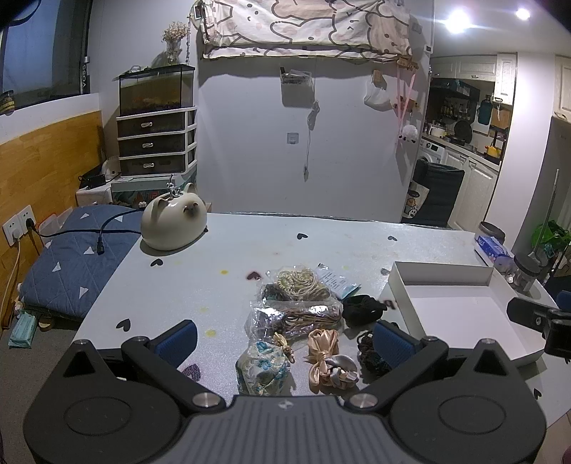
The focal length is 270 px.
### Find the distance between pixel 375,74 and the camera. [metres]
0.980m

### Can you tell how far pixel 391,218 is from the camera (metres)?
1.438m

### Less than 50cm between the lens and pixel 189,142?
no

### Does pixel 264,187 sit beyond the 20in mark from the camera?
yes

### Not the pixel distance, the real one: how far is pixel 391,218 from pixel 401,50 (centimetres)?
93.6cm

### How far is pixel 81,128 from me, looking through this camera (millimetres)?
882mm

